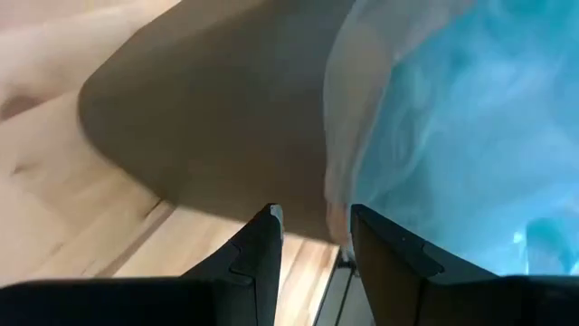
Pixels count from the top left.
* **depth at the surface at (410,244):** 2.8 inches
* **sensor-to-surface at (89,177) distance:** 8.8 inches
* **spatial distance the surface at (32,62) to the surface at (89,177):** 3.4 inches
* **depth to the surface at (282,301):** 18.0 inches
